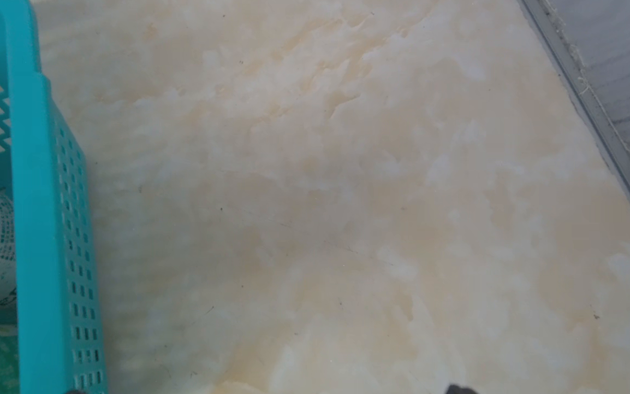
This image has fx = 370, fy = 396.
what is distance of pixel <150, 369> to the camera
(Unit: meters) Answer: 0.205
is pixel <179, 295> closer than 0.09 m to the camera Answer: No
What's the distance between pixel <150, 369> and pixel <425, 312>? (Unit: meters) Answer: 0.160
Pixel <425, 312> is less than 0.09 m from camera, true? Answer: No
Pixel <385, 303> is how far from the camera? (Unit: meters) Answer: 0.219
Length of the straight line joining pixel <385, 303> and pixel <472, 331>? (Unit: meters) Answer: 0.048
